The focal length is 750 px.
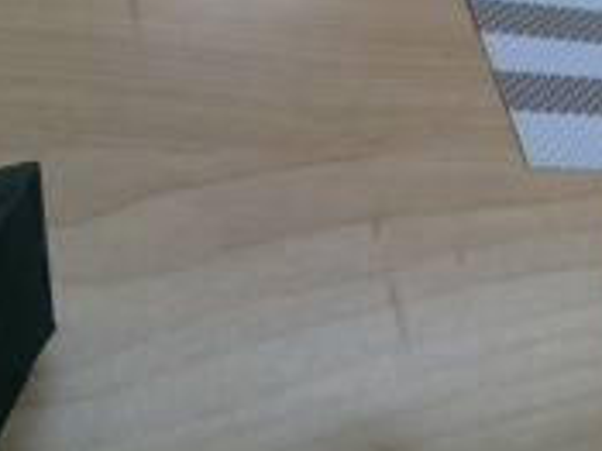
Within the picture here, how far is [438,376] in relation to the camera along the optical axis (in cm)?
13.1

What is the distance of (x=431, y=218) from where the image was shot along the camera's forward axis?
0.146 m

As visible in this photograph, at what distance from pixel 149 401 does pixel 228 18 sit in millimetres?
81

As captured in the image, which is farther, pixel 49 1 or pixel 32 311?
pixel 49 1

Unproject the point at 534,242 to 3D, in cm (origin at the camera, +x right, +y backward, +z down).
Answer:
(4.6, -15.1, 0.3)

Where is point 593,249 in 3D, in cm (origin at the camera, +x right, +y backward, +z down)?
(5.9, -15.5, 0.5)

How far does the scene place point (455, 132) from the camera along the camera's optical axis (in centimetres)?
15.8

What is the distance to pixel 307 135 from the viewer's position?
14.6cm

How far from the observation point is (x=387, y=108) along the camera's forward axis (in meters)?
0.156

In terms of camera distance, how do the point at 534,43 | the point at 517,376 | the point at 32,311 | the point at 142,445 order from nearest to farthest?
the point at 32,311
the point at 142,445
the point at 517,376
the point at 534,43

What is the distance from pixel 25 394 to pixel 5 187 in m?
0.039

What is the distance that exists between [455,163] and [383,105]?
19 millimetres

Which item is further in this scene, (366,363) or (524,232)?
(524,232)

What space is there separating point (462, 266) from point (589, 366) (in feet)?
0.095

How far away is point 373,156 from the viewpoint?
0.149 m

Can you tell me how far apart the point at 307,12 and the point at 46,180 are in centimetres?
7.0

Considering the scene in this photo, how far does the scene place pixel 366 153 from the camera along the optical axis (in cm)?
14.8

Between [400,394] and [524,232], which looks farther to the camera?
[524,232]

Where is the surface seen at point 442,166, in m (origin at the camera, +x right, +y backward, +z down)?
(0.028, -0.153, -0.012)

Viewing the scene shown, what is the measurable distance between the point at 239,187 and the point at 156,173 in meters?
0.015

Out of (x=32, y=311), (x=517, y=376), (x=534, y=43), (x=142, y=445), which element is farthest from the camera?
(x=534, y=43)

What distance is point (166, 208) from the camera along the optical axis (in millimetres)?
130

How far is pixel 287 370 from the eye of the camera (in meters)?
0.123
